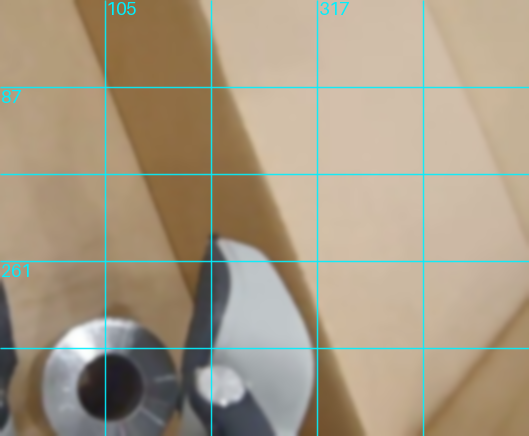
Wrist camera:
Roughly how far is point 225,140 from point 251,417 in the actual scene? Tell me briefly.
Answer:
Best guess: 88 millimetres.
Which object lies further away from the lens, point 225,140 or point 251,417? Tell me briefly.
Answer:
I'd go with point 225,140.
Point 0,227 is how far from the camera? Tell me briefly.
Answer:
It's roughly 160 millimetres from the lens.
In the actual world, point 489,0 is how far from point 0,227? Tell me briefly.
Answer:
About 295 millimetres apart.
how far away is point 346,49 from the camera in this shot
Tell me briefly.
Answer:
It's 199 millimetres away.
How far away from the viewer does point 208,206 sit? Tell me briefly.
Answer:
Maybe 164 millimetres.
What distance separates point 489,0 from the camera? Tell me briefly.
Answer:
Estimated at 320 millimetres.
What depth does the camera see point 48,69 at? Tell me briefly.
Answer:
Approximately 184 millimetres.
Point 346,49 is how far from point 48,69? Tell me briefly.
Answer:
roughly 113 millimetres
